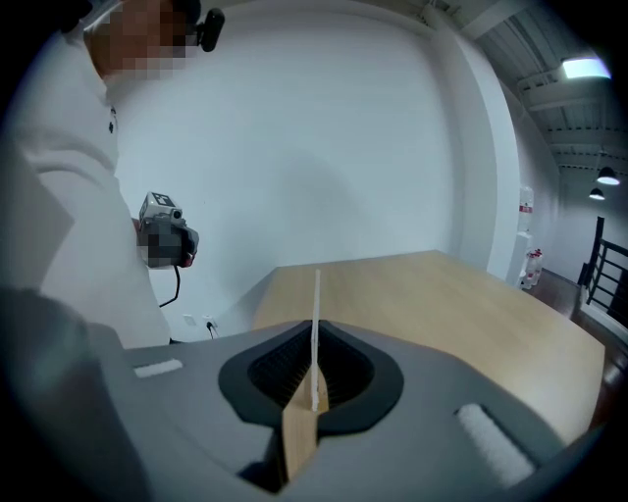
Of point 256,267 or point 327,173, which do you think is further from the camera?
point 256,267

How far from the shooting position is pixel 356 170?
686mm

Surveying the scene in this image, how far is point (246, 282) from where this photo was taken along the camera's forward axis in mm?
826

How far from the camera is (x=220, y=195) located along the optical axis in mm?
683

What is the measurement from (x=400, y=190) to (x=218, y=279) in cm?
118.9

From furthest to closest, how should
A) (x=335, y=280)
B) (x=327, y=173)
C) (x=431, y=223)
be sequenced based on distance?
(x=431, y=223)
(x=327, y=173)
(x=335, y=280)

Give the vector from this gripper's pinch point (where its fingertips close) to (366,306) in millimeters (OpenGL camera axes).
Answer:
(166, -123, -319)

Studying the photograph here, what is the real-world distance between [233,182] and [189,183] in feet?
0.93

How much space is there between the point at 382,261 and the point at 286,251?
0.52 meters

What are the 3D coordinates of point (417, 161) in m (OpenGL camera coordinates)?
(0.588, 0.504, -0.678)

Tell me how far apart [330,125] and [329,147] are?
125 mm

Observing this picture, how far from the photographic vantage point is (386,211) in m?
0.75

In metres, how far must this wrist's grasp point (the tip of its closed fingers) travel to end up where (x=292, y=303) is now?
0.40

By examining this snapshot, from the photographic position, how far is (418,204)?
747 mm

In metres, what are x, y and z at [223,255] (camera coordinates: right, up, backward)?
(-0.524, -0.036, -0.773)

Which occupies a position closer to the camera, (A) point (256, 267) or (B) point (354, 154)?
(B) point (354, 154)

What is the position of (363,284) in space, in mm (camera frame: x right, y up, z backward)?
(187, -137, -547)

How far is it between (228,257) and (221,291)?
25.3cm

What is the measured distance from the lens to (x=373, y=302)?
1.447ft

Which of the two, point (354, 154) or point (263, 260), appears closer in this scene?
point (354, 154)

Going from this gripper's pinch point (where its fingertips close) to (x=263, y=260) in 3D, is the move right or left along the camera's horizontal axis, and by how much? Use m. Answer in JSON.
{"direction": "left", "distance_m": 0.275}

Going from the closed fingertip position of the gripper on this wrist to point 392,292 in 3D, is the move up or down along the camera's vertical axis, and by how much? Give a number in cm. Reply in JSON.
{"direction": "down", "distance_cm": 10.0}

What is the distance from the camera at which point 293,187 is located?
27.42 inches

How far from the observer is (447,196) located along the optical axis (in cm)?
74.1

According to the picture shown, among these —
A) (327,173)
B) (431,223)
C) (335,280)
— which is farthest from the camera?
(431,223)

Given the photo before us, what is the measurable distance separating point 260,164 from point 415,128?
89.9 centimetres

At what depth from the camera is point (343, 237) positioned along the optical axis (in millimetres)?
778
